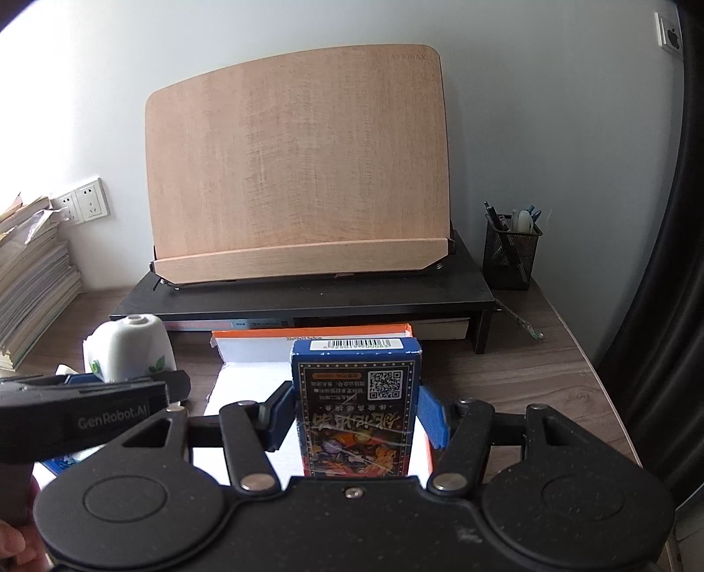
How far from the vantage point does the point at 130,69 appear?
13.65 inches

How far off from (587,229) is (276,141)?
53.8cm

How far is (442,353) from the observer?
0.371 meters

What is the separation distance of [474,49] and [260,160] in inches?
13.52

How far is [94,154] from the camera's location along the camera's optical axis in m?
0.430

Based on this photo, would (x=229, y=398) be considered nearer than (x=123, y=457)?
No

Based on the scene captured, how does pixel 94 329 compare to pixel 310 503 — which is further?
pixel 94 329

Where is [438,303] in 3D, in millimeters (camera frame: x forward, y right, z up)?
(328, 87, 5)

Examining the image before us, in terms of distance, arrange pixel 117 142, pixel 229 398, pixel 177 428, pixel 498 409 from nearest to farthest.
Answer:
1. pixel 177 428
2. pixel 498 409
3. pixel 229 398
4. pixel 117 142

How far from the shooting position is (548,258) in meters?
0.517

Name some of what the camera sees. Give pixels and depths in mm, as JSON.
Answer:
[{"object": "blue card box", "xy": [357, 405], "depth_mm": 131}]

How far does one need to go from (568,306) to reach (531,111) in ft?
1.288

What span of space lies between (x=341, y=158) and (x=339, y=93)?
0.079 meters

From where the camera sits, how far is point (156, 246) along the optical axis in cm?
38.8

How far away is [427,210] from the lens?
13.93 inches

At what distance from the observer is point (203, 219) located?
373 millimetres

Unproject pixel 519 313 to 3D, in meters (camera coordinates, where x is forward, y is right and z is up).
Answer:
(0.418, 0.232, -0.006)

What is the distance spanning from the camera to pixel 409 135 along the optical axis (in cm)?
32.5
